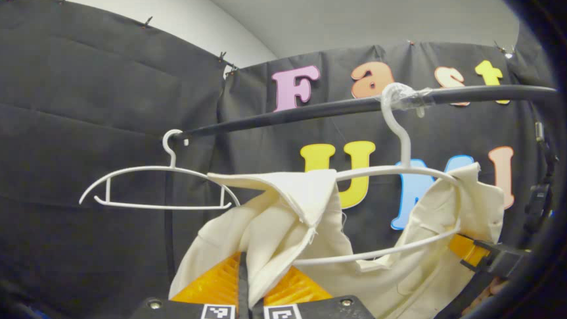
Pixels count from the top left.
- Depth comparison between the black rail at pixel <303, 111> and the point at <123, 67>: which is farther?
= point at <123, 67>
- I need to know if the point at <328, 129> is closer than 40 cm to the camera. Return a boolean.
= False
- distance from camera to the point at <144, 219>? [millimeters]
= 832
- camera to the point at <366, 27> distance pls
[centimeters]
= 168.6
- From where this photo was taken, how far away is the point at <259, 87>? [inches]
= 45.5
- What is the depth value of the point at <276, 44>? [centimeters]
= 216.6
